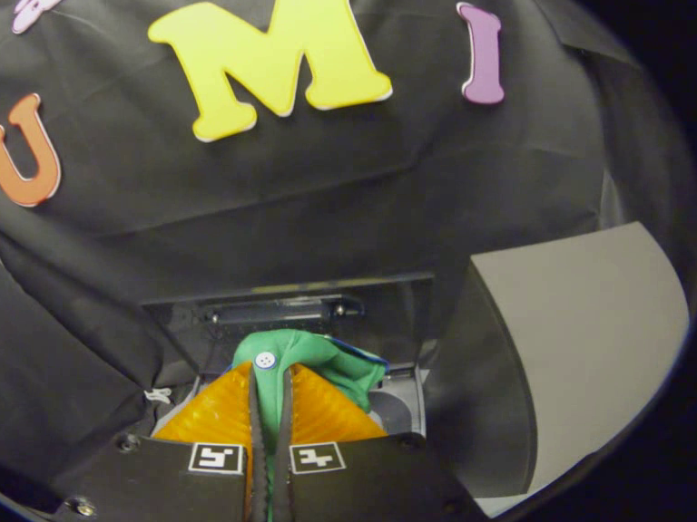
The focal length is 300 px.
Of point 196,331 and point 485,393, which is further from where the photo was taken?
point 196,331

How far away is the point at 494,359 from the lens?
0.263 m

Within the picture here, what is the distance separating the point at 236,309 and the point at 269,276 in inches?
16.86

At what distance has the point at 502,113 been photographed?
54.3 cm

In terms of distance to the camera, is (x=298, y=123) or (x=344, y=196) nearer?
(x=298, y=123)

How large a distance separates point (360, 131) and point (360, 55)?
172 mm

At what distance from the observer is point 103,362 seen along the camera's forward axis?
779 millimetres

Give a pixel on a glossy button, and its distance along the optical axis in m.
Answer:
(265, 360), 0.131 m

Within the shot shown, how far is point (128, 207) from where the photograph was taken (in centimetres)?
51.9

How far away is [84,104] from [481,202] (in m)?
0.932

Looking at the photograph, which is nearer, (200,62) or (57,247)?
(200,62)

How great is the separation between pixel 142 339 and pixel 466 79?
1354 mm

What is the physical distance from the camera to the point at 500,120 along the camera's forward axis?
554mm

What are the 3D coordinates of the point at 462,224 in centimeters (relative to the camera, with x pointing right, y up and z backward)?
(30.2, 10.5, -73.4)

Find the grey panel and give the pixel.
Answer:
(584, 344)

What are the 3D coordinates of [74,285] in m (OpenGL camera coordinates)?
(-0.855, -0.101, -0.648)

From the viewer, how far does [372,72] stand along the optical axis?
16.55 inches

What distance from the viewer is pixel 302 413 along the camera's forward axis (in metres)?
0.094

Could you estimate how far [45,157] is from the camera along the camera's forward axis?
357 mm
